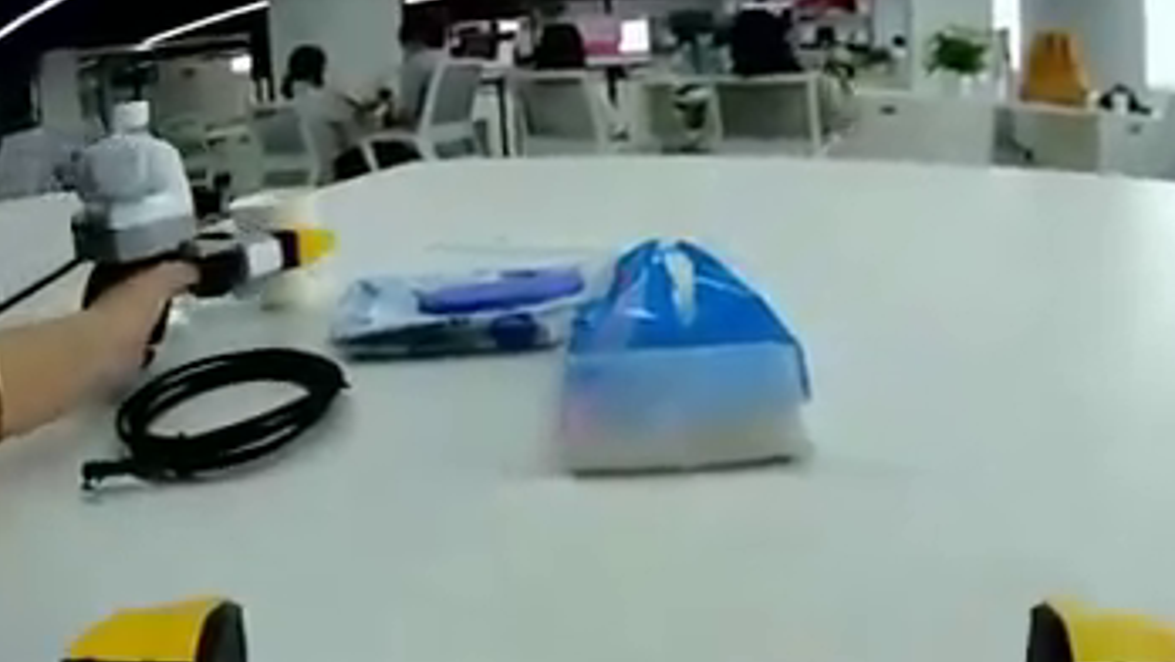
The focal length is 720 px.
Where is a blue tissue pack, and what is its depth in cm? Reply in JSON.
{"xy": [687, 376], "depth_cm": 28.8}
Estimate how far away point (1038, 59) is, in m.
3.01
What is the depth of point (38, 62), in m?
4.20
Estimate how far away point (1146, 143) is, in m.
2.69
